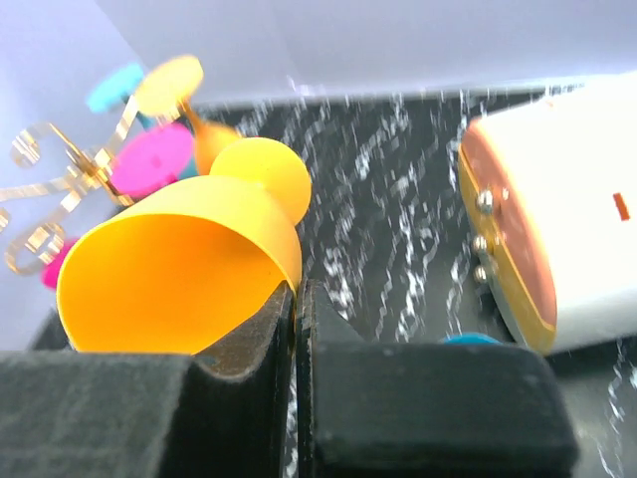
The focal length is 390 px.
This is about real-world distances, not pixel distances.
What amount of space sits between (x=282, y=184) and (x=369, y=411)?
253mm

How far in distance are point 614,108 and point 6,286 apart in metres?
0.953

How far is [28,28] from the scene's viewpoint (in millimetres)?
723

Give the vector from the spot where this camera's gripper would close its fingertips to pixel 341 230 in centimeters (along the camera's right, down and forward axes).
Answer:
(4.5, -3.7, 49.2)

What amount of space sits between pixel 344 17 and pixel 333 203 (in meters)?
0.335

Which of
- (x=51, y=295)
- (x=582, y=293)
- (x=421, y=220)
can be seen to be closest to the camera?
(x=582, y=293)

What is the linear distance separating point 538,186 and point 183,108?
0.321 m

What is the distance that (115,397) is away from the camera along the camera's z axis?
0.031m

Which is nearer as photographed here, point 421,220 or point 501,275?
point 501,275

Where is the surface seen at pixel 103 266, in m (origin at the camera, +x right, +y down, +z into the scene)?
(-0.082, 0.009, 0.148)

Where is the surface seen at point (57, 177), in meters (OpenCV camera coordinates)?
(-0.540, -0.134, 0.798)

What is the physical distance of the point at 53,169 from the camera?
2.587 ft

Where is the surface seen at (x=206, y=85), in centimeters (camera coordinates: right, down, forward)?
(-27.5, -38.4, 94.9)

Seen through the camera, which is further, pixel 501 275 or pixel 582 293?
pixel 501 275

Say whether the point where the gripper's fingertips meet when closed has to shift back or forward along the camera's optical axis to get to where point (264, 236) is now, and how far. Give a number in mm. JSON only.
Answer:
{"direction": "back", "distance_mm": 18}

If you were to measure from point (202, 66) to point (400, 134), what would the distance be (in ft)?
1.662

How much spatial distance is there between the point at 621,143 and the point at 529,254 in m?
0.102

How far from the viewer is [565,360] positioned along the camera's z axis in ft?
1.448

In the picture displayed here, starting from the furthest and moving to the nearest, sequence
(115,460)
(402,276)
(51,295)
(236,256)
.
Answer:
1. (51,295)
2. (402,276)
3. (236,256)
4. (115,460)

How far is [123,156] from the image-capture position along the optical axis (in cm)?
33.9

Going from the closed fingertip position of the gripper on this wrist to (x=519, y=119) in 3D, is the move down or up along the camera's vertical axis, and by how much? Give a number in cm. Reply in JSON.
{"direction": "up", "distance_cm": 12.2}

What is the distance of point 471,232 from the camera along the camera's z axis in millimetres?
561

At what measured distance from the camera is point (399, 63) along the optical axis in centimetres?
73.4

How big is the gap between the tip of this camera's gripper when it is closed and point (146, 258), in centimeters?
6.9

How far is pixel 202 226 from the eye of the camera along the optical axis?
0.188 meters

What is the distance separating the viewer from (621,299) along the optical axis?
0.286m
